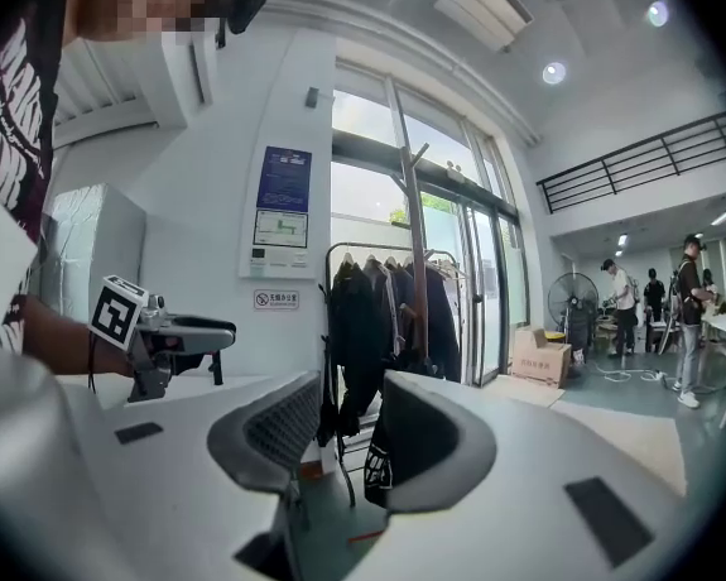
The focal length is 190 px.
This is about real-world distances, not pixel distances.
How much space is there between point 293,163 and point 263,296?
2.719 feet

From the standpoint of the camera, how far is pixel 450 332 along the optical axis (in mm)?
993

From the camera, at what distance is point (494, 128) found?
2.669 m

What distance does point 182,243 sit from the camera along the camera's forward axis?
761 mm

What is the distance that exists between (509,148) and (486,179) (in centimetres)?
135.1

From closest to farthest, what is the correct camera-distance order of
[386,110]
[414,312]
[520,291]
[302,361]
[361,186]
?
[414,312]
[302,361]
[361,186]
[386,110]
[520,291]

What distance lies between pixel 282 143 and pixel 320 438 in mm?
1823

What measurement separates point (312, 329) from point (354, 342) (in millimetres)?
262

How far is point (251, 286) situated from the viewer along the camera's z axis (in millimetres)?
917

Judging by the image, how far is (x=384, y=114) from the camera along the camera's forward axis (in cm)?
183.3

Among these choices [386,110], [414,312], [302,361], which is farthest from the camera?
[386,110]

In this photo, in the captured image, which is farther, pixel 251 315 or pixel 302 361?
pixel 302 361

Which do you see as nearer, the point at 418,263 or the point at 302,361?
the point at 418,263

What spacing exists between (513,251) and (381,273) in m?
3.008

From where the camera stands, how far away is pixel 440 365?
1.013m

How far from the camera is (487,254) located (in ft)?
7.638

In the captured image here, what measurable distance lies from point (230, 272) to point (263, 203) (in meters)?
0.419

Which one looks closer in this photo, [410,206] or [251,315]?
[410,206]

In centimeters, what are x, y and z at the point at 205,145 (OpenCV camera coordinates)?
(-97.7, -89.8, 77.3)

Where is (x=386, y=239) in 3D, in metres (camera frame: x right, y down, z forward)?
(0.218, -0.459, 1.670)

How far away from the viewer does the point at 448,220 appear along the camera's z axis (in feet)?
6.754

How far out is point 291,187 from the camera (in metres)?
0.985

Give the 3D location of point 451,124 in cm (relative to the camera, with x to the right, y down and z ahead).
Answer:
(162.6, -292.0, 255.2)
